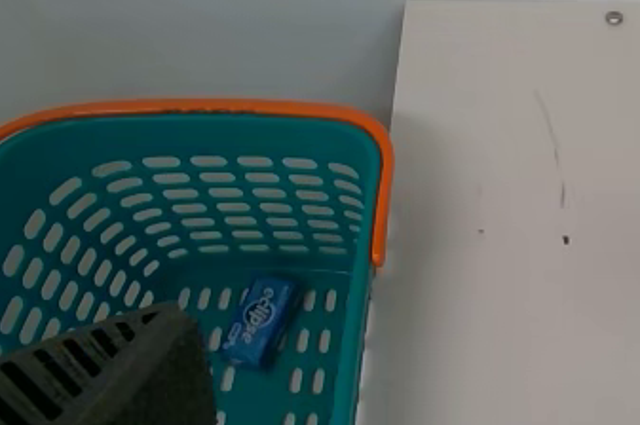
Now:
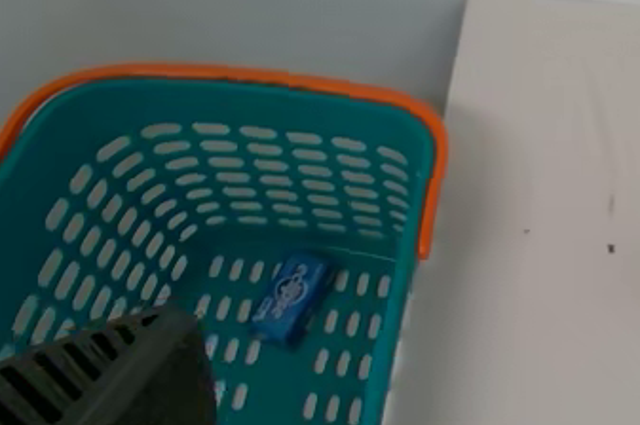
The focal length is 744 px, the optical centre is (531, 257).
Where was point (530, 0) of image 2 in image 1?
[467, 6]
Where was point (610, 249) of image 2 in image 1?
[565, 242]
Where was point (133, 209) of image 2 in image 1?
[92, 249]
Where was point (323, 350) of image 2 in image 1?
[297, 369]
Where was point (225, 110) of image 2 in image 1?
[173, 143]
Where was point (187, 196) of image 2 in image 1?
[145, 231]
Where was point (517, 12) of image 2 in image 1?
[454, 18]
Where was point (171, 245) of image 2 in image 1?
[136, 281]
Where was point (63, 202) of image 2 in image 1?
[19, 248]
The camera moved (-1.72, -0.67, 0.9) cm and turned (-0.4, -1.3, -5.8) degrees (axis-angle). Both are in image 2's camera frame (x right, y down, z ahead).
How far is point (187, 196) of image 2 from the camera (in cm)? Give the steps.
Match in image 1: (145, 231)
Lens distortion: small
Without the rotation = (145, 231) rotated by (0.4, 1.3, 5.8) degrees = (171, 189)
Shift in x = 171 − 187 = -16 px
Pixels from centre = 171 − 531 = -360 px
Depth = (focal length × move right − pixels from centre × move ahead) / shift = (744 × (-1.72) − (-360) × 0.9) / (-16) = (-1279.68 − (-324)) / (-16) = -955.68 / (-16) = 59.7 cm
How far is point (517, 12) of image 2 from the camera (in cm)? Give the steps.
Match in image 1: (454, 18)
Lens distortion: small
Without the rotation = (454, 18) rotated by (0.4, 1.3, 5.8) degrees = (496, 7)
Shift in x = 496 − 517 = -21 px
Pixels from centre = 496 − 531 = -35 px
Depth = (focal length × move right − pixels from centre × move ahead) / shift = (744 × (-1.72) − (-35) × 0.9) / (-21) = (-1279.68 − (-31.5)) / (-21) = -1248.18 / (-21) = 59.4 cm
